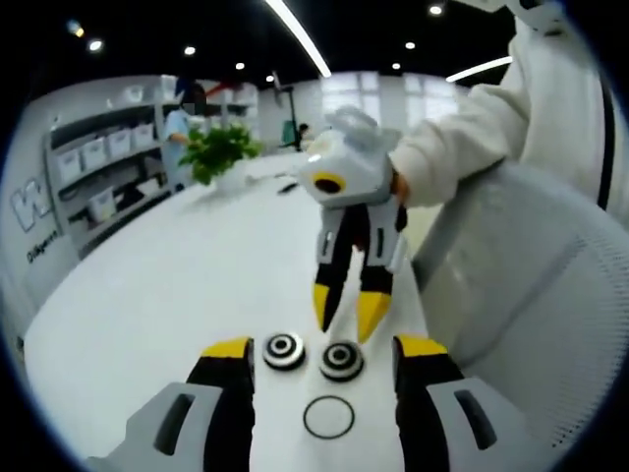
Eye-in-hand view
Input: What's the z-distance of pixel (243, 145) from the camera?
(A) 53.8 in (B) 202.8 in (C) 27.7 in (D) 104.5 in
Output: C
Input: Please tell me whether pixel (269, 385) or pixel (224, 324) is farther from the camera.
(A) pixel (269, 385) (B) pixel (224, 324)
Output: B
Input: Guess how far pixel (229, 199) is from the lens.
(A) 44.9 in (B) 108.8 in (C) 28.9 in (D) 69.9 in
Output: C
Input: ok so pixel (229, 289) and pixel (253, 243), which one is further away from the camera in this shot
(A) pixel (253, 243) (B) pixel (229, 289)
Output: A
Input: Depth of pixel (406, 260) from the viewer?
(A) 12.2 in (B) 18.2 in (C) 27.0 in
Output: A
